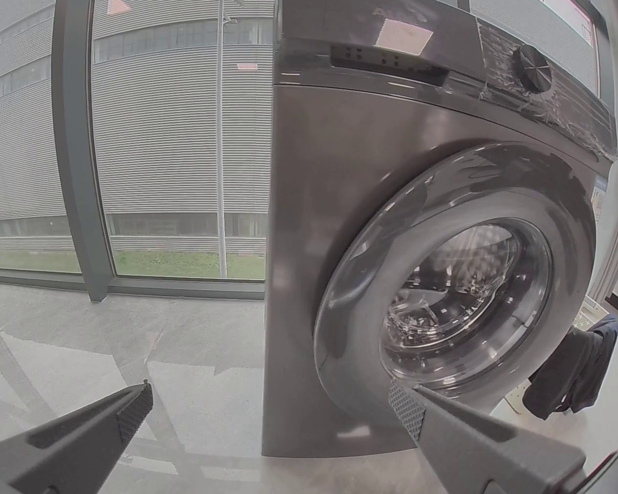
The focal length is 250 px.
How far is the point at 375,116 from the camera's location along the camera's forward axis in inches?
9.13

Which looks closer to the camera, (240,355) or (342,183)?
(342,183)

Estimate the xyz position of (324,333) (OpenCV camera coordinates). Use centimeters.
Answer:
(2.0, 10.0, 28.9)

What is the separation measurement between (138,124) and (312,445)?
47.05 inches

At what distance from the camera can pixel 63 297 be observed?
86.2 centimetres

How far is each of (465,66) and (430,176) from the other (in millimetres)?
126

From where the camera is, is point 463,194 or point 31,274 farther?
point 31,274

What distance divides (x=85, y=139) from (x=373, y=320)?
1190 millimetres

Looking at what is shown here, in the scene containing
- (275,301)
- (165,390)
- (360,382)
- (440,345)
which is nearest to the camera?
(275,301)

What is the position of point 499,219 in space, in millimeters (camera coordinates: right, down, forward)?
(237, -36, 283)

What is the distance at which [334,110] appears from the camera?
0.23 metres

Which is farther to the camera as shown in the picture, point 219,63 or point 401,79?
point 219,63

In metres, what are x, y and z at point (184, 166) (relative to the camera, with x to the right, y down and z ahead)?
(-0.481, -0.325, 0.904)

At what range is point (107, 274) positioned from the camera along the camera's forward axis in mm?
960

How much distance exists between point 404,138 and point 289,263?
17.9 centimetres

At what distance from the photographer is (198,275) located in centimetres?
109.7

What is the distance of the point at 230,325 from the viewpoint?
927 millimetres

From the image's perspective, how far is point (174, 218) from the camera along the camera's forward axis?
977 mm

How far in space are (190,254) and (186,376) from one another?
0.56m

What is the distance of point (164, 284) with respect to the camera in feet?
3.37

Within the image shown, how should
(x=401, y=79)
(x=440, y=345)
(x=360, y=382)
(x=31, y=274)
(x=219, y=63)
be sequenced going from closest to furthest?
(x=401, y=79), (x=360, y=382), (x=440, y=345), (x=219, y=63), (x=31, y=274)

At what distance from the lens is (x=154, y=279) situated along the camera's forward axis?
1.05m

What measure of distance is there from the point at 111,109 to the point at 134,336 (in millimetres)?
917
